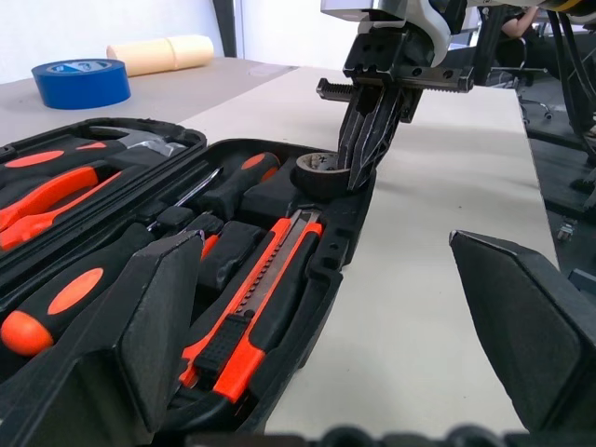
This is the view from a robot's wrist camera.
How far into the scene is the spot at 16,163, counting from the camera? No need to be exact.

about 0.26 m

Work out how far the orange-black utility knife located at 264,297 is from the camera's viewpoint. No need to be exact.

about 0.17 m

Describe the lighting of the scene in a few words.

Bright indoor lighting

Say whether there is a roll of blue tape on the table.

Yes

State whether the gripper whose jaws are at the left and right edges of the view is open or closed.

Open

